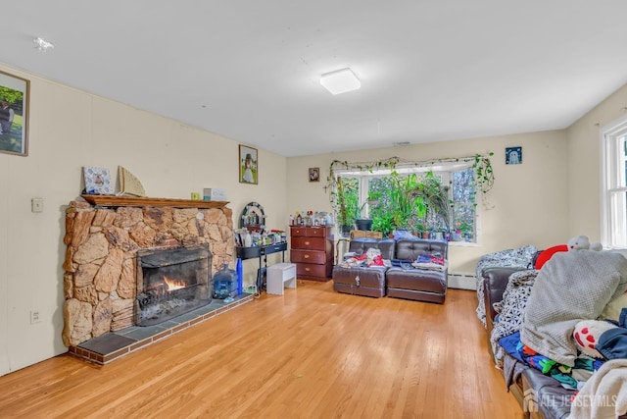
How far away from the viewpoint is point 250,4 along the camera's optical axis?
5.22 ft

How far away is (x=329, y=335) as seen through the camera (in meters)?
2.91

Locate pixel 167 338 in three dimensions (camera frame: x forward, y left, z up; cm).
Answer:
(284, 150, -132)

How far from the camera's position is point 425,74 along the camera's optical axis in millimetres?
2414

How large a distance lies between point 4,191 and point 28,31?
1.26m

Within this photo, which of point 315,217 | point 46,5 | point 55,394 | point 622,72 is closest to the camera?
point 46,5

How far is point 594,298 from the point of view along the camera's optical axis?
1.57 m

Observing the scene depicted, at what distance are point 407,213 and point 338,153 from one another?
1.76 metres

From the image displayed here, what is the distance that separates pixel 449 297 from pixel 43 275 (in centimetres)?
479

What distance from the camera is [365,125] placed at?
12.7 ft

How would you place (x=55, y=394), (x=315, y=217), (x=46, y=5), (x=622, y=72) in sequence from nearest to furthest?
(x=46, y=5)
(x=55, y=394)
(x=622, y=72)
(x=315, y=217)

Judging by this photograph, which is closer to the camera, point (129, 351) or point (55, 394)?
point (55, 394)

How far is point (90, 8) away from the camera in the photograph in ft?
5.26

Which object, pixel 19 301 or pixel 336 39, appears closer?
pixel 336 39

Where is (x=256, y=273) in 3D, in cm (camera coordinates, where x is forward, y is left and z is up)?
(493, 102, -113)

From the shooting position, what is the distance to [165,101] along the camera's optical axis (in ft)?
9.84

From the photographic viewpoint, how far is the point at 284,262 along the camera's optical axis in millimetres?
5586

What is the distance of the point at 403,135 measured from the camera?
14.4 feet

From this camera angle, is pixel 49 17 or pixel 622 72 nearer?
pixel 49 17

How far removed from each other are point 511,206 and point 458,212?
0.75 m

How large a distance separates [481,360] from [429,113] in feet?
8.74

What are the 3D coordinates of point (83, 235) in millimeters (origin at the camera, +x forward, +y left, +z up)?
(2564, 2125, -236)

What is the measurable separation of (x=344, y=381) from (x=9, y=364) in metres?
2.67
